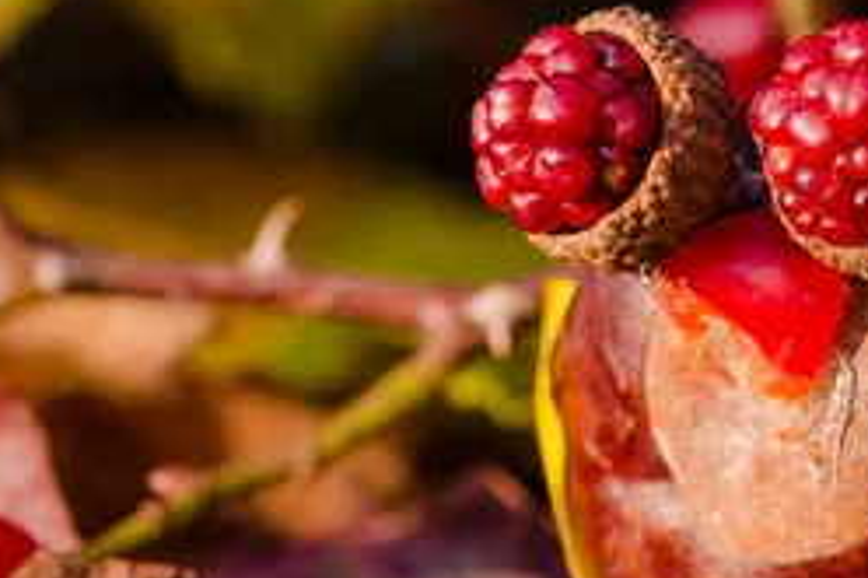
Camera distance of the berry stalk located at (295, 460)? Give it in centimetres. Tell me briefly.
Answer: It's roughly 29.2cm from the lens.
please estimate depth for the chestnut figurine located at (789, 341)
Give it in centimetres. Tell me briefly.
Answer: Approximately 25.6cm.
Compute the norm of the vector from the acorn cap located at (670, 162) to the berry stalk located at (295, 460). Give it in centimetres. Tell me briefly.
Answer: Approximately 5.4cm.
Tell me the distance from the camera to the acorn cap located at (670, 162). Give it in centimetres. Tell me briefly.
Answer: Somewhere near 25.0cm.
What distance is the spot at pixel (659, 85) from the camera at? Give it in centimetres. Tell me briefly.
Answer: Estimated at 25.1cm.
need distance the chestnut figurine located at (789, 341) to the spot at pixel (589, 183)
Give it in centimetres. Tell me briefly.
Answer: They're about 1.9cm apart.
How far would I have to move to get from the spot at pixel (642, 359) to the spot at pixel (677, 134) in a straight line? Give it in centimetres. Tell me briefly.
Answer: Around 2.1cm, point to point.
